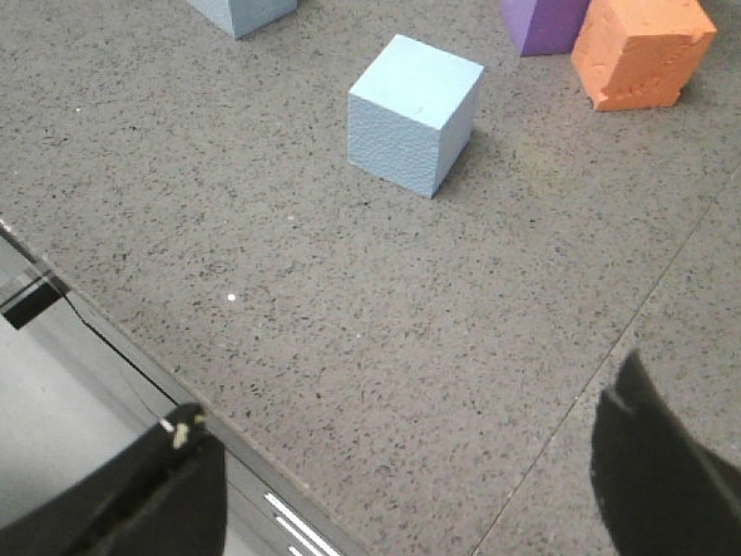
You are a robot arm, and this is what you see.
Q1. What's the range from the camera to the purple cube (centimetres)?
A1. Roughly 44.1 centimeters.

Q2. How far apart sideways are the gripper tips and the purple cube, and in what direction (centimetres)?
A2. Right 10.2 centimeters.

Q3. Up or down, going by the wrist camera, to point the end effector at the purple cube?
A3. Up.

